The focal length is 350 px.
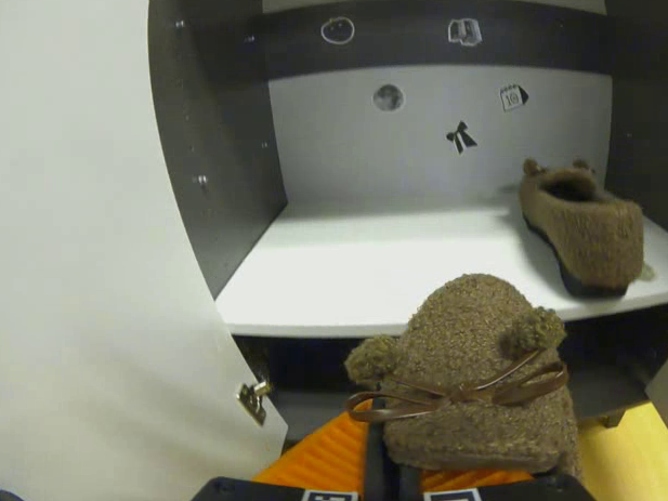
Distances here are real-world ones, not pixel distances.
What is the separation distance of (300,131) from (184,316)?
329 millimetres

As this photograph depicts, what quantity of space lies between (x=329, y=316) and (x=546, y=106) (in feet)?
1.364

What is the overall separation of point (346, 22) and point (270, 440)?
56.1 centimetres

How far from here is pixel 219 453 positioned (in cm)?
21.9

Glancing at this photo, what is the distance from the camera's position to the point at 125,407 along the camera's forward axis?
0.147 meters

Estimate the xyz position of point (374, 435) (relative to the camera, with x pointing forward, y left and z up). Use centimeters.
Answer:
(10.2, -1.1, -7.2)

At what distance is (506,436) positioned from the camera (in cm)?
8.3

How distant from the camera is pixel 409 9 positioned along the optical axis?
0.332 metres

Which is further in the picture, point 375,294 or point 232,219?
point 232,219

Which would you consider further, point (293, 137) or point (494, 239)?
point (293, 137)

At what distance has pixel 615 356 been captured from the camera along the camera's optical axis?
1.086 ft

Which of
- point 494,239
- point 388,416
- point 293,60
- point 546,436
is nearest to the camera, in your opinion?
point 546,436

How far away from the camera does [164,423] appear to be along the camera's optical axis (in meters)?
0.173

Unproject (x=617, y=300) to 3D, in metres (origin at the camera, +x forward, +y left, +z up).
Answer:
(0.199, -0.216, -0.048)

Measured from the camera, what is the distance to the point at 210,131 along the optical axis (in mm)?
295

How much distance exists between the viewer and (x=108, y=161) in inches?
5.98

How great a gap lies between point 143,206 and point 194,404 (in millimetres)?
152

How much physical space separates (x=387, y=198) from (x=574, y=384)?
383 millimetres

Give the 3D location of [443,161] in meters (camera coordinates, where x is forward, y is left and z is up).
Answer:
(0.436, -0.145, 0.137)

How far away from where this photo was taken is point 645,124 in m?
0.270

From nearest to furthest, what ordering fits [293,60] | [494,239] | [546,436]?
[546,436] → [494,239] → [293,60]

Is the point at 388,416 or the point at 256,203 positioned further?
the point at 256,203

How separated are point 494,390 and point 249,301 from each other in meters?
0.229
